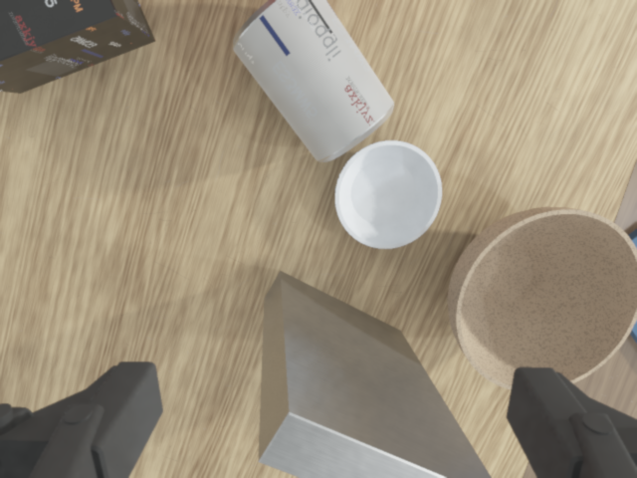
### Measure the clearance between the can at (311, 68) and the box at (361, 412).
10.8 centimeters

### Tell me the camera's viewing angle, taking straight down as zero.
17 deg

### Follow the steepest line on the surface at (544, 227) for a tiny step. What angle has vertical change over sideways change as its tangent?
48 deg

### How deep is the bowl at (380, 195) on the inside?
2.0 centimeters

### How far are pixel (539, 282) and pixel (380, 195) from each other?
18.7 centimeters

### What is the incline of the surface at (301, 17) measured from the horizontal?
16 deg

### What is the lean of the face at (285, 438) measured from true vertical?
90 deg

